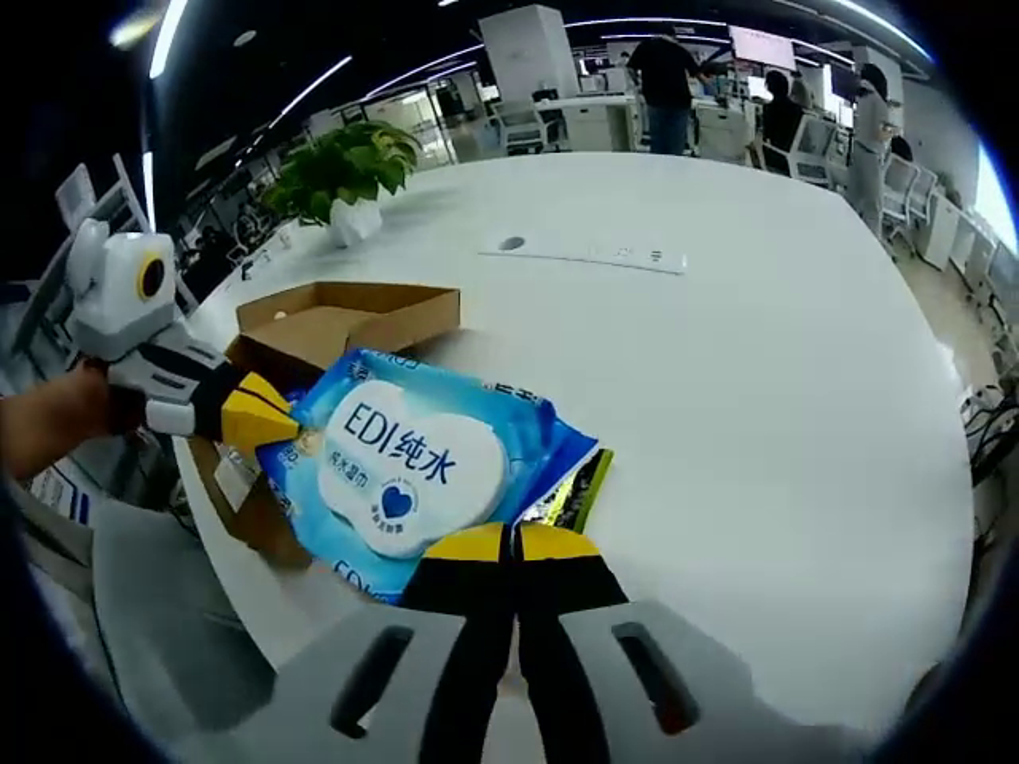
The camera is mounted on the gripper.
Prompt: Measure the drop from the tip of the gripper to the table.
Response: 9.3 cm.

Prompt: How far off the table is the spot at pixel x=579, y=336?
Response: 0.0 cm.

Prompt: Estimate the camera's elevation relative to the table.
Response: 22.5 cm.

